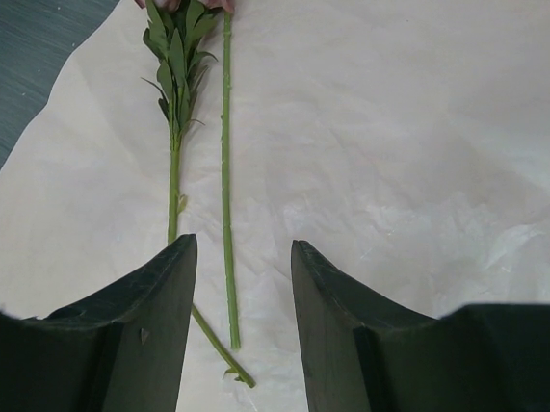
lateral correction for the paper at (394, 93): Right.
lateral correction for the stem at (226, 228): Left.
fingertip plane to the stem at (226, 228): 8.9 cm.
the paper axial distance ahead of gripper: 16.0 cm.
